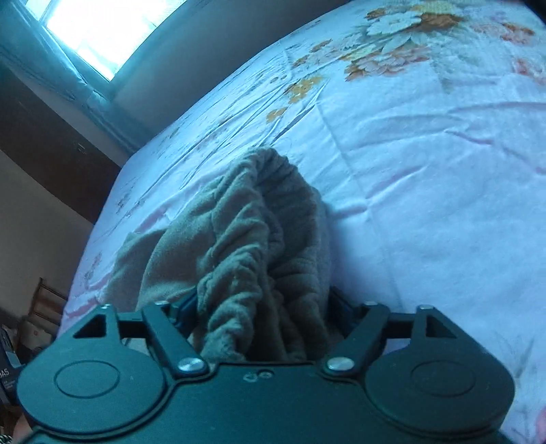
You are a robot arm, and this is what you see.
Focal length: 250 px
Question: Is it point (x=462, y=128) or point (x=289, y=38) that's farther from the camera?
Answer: Point (x=289, y=38), by depth.

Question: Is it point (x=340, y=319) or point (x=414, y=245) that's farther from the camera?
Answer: Point (x=414, y=245), by depth.

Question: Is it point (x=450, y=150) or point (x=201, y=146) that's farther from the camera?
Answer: Point (x=201, y=146), by depth.

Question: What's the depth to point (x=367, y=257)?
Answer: 147 mm.

